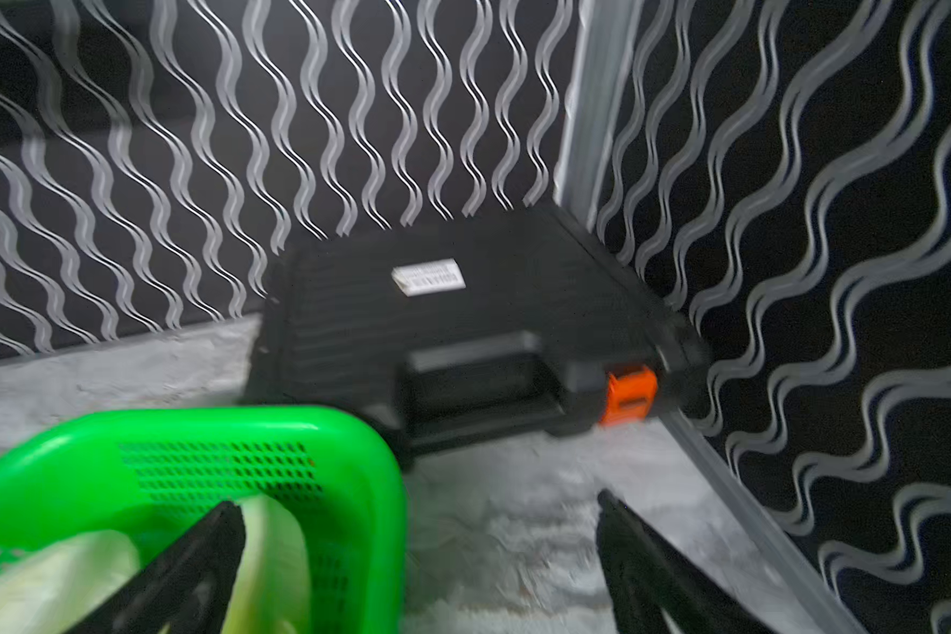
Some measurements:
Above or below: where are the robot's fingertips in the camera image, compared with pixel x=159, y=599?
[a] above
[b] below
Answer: [a] above
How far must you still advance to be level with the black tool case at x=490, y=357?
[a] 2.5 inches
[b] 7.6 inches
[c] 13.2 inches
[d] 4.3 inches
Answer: [b] 7.6 inches
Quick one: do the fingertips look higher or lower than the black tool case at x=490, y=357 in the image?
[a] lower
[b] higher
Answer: [a] lower
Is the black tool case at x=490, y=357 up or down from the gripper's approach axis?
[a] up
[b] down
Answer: [b] down
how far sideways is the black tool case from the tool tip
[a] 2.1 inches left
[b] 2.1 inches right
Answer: [b] 2.1 inches right
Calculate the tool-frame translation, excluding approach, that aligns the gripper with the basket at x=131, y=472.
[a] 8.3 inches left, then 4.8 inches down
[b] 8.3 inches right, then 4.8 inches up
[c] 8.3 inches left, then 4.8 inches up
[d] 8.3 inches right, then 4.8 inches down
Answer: [a] 8.3 inches left, then 4.8 inches down
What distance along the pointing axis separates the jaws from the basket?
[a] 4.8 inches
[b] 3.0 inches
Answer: [a] 4.8 inches
